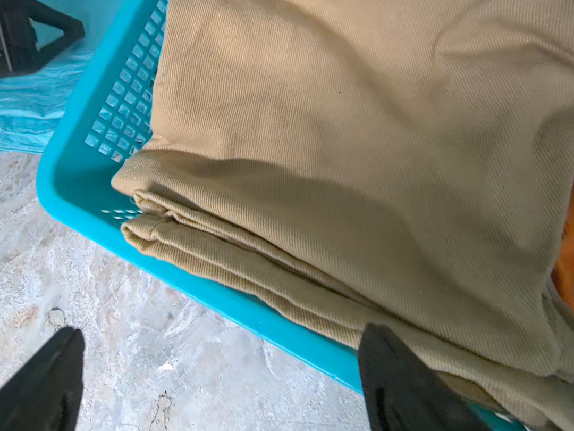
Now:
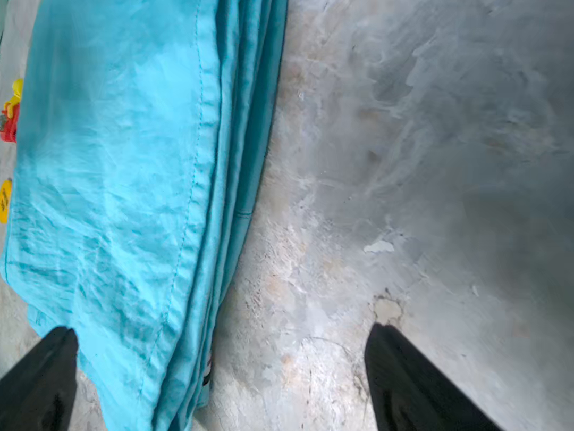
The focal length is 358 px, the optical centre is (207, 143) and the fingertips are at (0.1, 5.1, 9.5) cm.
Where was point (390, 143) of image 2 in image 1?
[179, 310]
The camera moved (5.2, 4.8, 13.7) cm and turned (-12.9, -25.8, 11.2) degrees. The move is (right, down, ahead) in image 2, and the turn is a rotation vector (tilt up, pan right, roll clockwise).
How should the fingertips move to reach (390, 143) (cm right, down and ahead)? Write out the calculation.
In image 1: (179, 310)
Lens distortion: small, but non-square pixels can throw off triangulation
Depth by eye: about 13.6 cm
Right of the camera = (x - centre x) * depth / focal length = (390 - 207) * 13.6 / 358 = 7.0 cm
Down from the camera = (y - centre y) * depth / focal length = (143 - 143) * 13.6 / 358 = 0.0 cm
Offset = (right, down, depth) - fingertips = (7.0, 0.0, 13.6) - (0.1, 5.1, 9.5) = (6.9, -5.1, 4.1) cm
Between the fingers? no
